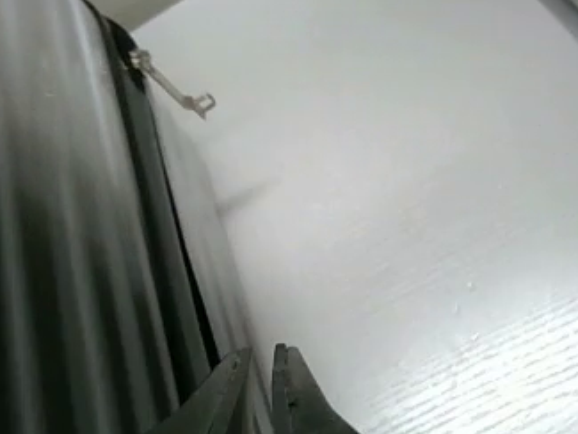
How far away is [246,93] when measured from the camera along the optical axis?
0.489 metres

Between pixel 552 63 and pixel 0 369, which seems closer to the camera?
pixel 0 369

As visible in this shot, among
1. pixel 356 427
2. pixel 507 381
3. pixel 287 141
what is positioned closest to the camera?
pixel 356 427

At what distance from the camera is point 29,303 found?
173 millimetres

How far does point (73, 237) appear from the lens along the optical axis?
0.662 ft

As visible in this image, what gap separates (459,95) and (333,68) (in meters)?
0.090

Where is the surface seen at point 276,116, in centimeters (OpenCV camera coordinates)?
(-0.8, -6.5, 46.9)

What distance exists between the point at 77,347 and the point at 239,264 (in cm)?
24.5

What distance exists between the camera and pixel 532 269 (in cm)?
35.8

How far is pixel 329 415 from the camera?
0.103 m

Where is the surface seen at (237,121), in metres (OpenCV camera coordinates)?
(-0.035, -0.063, 0.478)

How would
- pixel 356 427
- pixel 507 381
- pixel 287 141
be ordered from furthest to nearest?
pixel 287 141 > pixel 507 381 > pixel 356 427

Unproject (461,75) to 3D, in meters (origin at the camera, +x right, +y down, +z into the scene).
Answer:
(0.104, -0.085, 0.433)

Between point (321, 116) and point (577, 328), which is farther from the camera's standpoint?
point (321, 116)

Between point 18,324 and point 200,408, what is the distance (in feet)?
0.240

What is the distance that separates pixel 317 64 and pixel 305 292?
166 mm

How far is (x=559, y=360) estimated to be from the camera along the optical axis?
331mm

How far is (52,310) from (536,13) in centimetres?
36.3

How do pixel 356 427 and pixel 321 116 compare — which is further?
pixel 321 116

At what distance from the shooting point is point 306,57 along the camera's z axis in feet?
1.591

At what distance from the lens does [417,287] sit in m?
0.375

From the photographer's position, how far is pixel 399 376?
0.354 m

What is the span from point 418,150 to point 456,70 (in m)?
0.060
